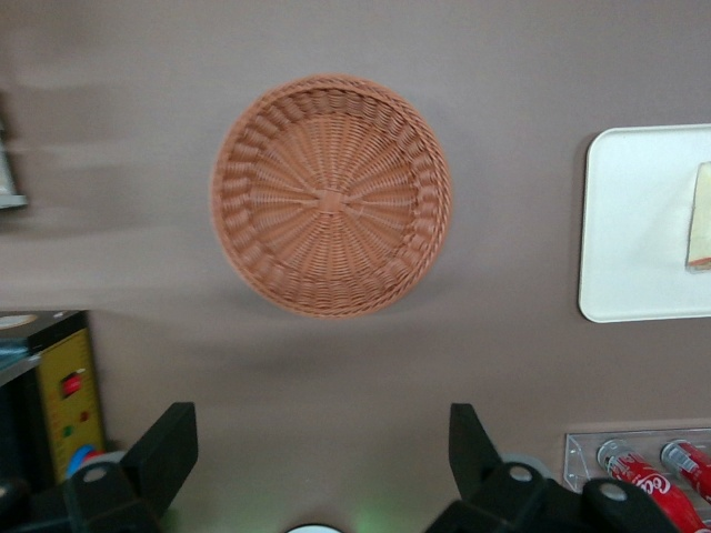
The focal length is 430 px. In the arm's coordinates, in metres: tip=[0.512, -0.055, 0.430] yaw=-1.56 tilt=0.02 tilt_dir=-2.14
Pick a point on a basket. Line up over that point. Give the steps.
Basket: pixel (331, 189)
Spot straight below the gripper: (343, 256)
Offset right in the picture ≈ -0.014 m
Offset up in the picture ≈ 0.089 m
Picture right, in the arm's axes = (cos(yaw), sin(yaw)) = (cos(-1.56), sin(-1.56)) = (0.011, -1.000)
Picture up, in the arm's axes = (-sin(yaw), cos(yaw)) = (1.000, 0.011)
Move = offset right × picture right + offset up × picture up = -0.014 × (0.011, -1.000) + 0.089 × (1.000, 0.011) = (0.089, 0.015) m
New position = tip + move = (0.512, -0.055) + (0.089, 0.015) = (0.601, -0.040) m
Length of the move = √(0.089² + 0.015²) = 0.090 m
Already lined up (within 0.02 m)? 0.090 ≥ 0.02, so no
